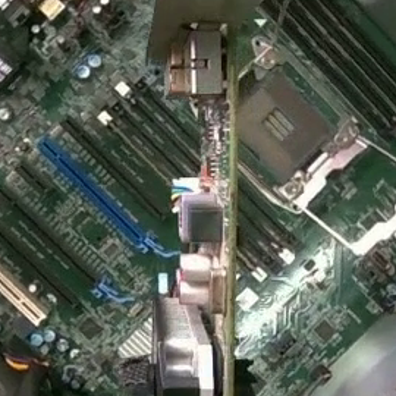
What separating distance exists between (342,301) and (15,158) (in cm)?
23.6

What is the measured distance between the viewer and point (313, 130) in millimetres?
383

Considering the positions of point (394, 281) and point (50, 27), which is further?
point (394, 281)

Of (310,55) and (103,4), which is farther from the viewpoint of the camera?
(310,55)

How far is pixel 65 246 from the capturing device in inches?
14.31

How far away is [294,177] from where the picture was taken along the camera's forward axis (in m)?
0.383

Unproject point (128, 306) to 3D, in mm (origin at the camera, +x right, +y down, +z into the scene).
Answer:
(-46, 71, 377)

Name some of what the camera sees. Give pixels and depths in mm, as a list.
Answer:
- gpu [215, 275]: 139 mm
- processor socket [301, 136]: 382 mm

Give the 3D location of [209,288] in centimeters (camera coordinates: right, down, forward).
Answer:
(0.2, 2.2, 14.3)

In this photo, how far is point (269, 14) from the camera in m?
0.377

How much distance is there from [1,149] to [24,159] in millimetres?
16

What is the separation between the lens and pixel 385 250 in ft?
1.298

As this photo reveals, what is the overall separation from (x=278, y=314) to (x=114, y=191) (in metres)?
0.137

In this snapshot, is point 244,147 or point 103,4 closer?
point 103,4

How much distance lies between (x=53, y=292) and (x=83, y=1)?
7.32 inches

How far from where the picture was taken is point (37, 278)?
36.9 centimetres

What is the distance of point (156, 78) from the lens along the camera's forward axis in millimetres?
370

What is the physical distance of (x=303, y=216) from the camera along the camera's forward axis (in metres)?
0.387
